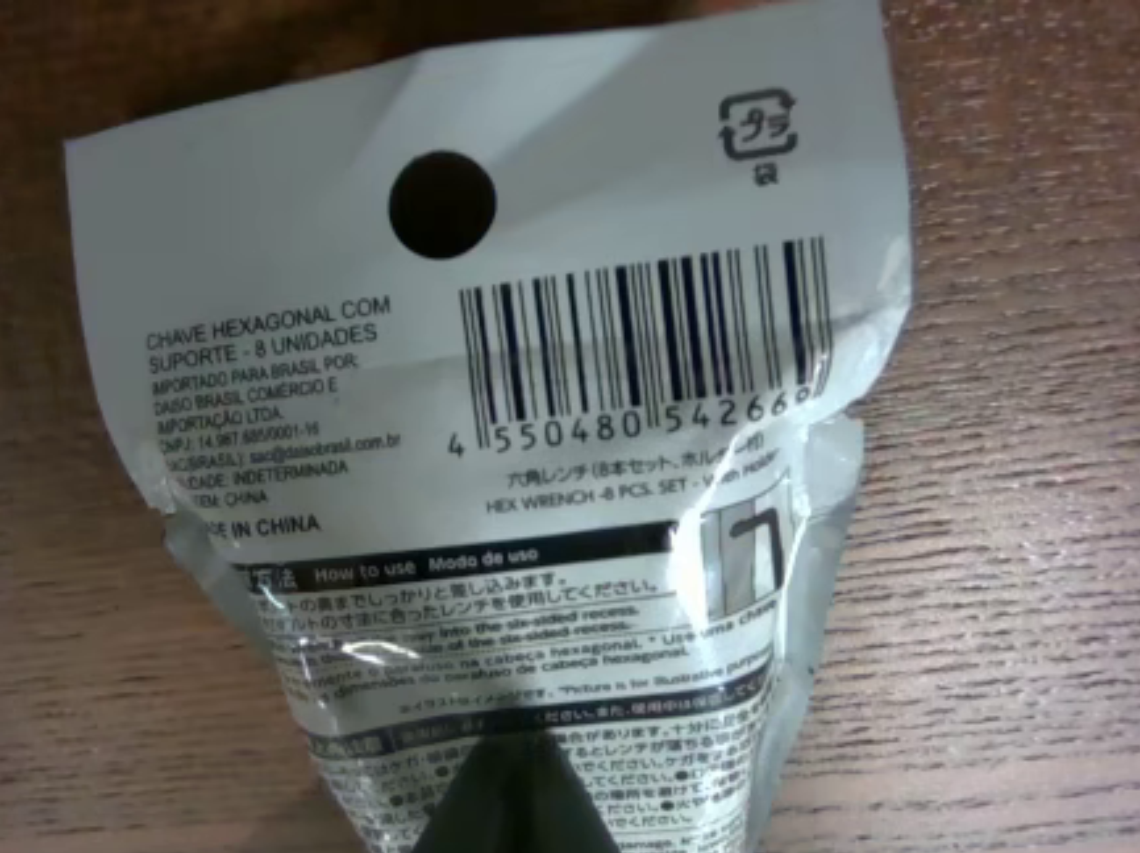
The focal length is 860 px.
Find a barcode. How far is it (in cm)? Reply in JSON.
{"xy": [643, 338], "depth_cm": 7.8}
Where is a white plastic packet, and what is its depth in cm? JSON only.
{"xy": [498, 275], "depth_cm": 7.8}
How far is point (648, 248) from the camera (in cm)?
7.7
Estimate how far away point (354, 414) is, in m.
0.080
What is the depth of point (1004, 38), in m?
0.089
